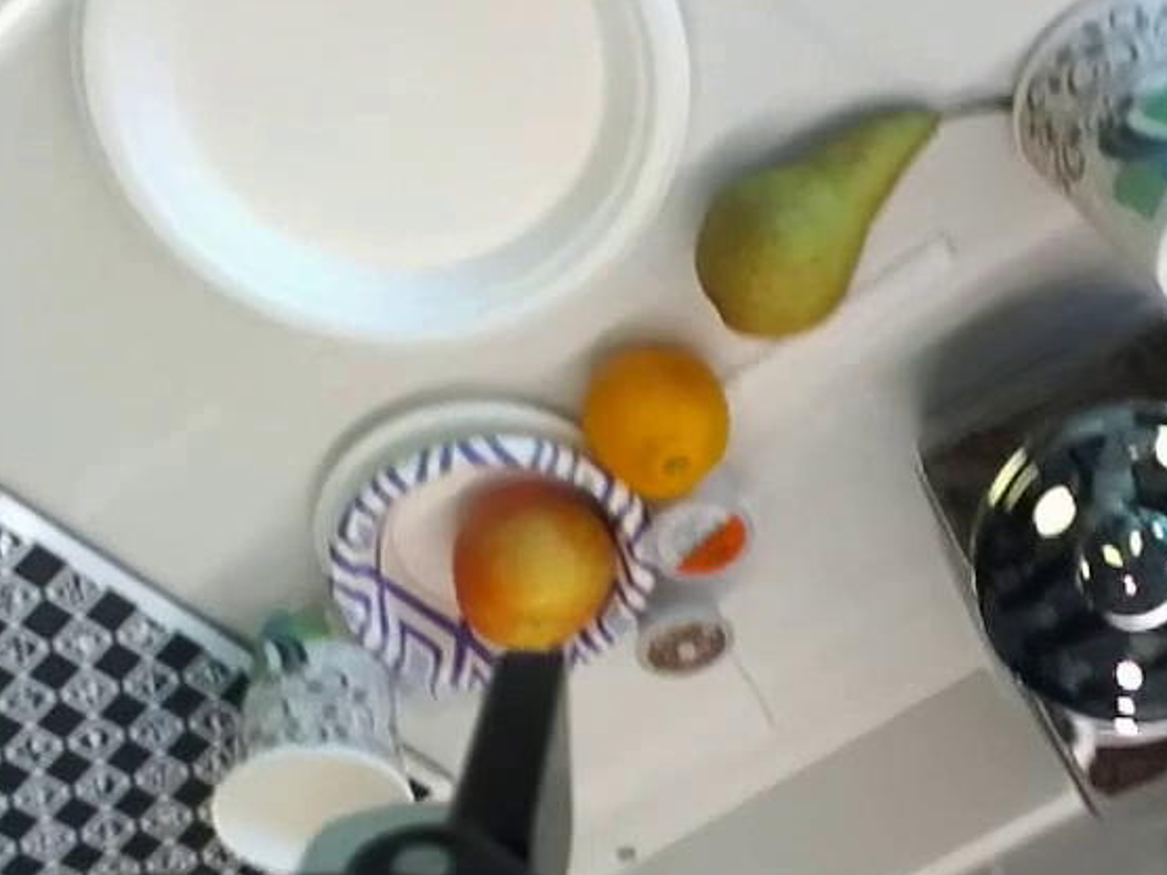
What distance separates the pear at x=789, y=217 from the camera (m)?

0.609 m.

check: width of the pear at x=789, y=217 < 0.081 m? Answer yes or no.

Yes.

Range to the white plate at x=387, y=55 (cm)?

58.5 cm.

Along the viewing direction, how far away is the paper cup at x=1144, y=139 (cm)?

57.1 cm.

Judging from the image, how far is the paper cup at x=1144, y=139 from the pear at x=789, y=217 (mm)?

136 mm.

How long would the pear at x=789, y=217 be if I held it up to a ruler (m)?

0.093 m.

